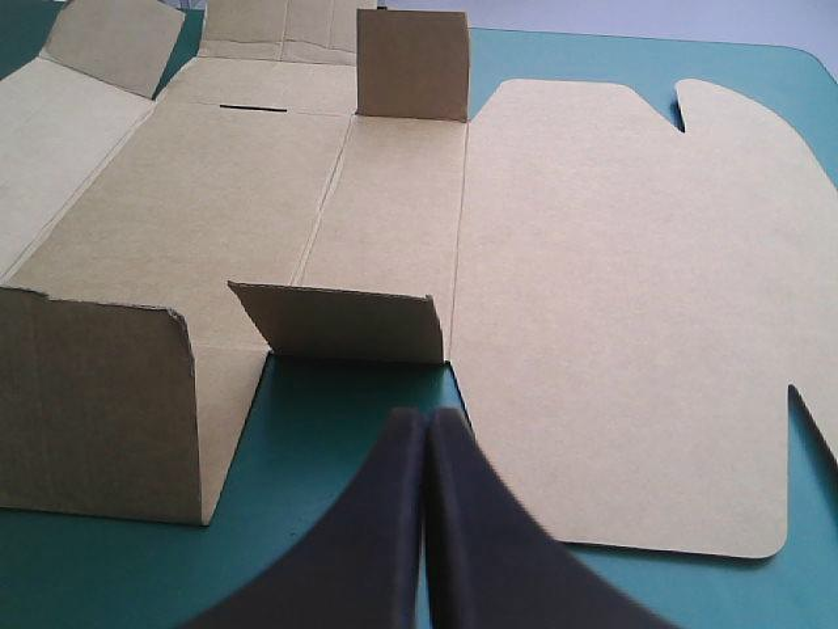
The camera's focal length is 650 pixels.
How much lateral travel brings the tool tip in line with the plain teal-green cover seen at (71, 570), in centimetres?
Left: 14 cm

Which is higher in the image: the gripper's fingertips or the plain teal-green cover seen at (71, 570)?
The gripper's fingertips

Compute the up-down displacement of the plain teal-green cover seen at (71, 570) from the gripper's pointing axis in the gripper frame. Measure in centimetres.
Down: 13 cm

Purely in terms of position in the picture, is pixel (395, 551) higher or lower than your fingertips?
Lower

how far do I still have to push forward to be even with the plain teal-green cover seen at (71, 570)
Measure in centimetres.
10 cm

